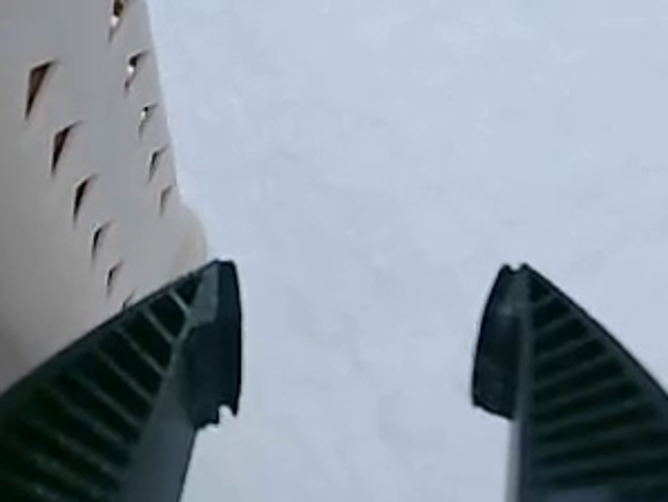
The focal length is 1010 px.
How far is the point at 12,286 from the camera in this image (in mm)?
159

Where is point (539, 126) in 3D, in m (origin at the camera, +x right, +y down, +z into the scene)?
(0.056, -0.034, 0.279)

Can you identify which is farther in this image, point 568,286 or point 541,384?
point 568,286

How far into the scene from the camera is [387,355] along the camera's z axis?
25.2 cm

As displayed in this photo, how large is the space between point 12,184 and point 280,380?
0.122 metres

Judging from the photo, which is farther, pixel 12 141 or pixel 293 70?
pixel 293 70

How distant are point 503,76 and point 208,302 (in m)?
0.178

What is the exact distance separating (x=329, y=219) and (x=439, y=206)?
2.9cm

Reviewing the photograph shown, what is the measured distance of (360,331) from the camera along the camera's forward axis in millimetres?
254

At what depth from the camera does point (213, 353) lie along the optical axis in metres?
0.127

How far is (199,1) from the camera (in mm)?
297

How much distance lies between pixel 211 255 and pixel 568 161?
0.322ft

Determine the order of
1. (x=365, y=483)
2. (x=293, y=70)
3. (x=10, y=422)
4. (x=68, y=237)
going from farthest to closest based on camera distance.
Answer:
(x=293, y=70) > (x=365, y=483) > (x=68, y=237) > (x=10, y=422)

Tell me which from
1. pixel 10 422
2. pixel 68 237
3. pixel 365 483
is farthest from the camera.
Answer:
pixel 365 483

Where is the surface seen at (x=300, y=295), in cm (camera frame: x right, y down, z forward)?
(-0.8, 1.1, 25.8)

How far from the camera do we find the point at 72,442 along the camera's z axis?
0.101 m

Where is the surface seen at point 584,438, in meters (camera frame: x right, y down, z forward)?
(0.024, 0.018, 0.104)

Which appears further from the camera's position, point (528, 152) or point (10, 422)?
point (528, 152)

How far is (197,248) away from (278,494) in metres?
0.062

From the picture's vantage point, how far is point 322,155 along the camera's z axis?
27.5 centimetres

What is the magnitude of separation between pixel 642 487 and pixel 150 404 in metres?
0.049

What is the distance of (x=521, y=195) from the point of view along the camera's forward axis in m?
0.270

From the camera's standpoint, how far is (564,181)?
271 mm
